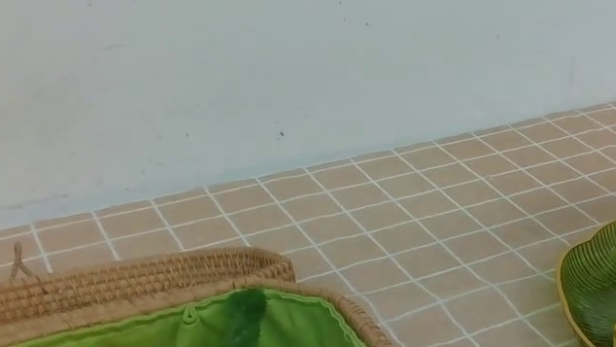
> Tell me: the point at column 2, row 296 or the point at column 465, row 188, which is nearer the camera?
the point at column 2, row 296
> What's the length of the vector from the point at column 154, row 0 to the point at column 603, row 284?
approximately 43.0 cm
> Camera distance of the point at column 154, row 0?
approximately 74.9 cm
